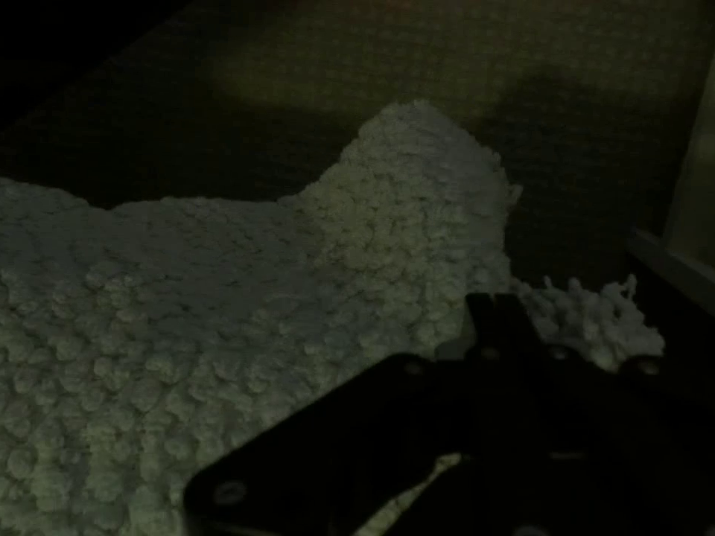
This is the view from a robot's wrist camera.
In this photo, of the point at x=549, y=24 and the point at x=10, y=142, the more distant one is the point at x=10, y=142.
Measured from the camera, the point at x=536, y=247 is 72.2 cm away.
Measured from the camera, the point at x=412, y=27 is 65.8 cm away.
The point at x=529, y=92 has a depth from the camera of 66.2 cm.
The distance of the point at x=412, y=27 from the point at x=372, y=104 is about 10.2 cm.
